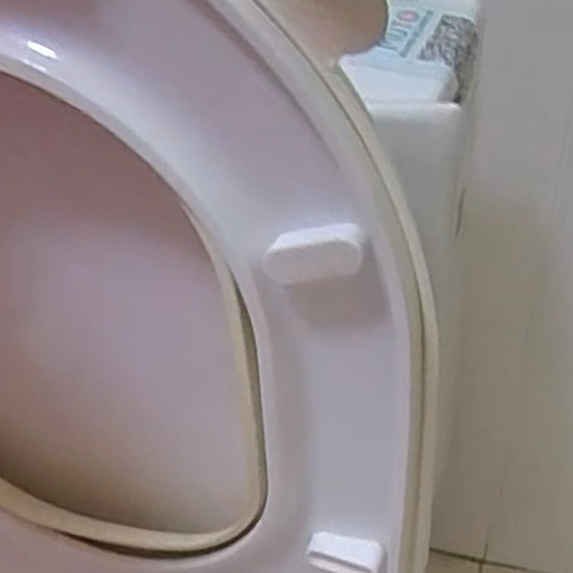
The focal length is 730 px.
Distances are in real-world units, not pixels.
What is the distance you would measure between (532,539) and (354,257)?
0.708m

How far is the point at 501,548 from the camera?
87.8cm

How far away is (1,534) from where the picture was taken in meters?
0.523

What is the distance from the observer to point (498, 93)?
53.5 centimetres

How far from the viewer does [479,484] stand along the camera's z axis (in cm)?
83.4

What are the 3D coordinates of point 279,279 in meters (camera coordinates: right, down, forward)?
(-0.002, -0.002, 0.292)

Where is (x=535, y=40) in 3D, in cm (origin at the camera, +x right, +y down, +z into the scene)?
(16.3, -15.8, 48.2)

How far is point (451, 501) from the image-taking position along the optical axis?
0.865 metres

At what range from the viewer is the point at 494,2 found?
47.1 cm

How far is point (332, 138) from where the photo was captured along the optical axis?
264 mm

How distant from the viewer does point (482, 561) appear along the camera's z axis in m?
0.899

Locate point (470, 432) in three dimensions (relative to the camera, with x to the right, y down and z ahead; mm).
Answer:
(213, 168, 817)

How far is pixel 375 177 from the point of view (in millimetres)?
270

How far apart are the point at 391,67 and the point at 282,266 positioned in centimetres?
10.9
